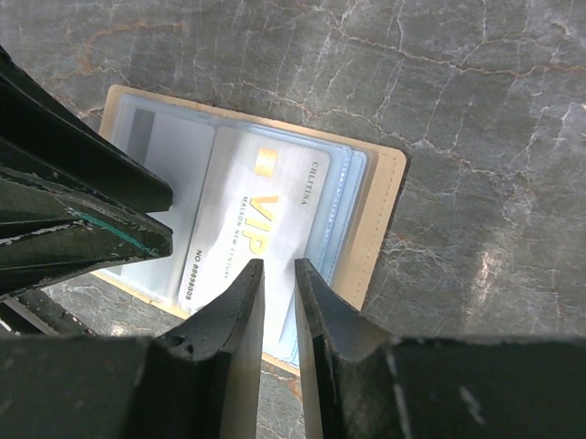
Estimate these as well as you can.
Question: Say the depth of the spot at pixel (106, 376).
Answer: about 3.1 cm

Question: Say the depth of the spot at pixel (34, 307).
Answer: about 25.2 cm

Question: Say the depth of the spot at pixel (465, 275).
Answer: about 15.2 cm

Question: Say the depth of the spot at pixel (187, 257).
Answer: about 18.6 cm

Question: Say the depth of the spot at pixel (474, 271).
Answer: about 15.1 cm

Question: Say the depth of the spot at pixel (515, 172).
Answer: about 14.5 cm

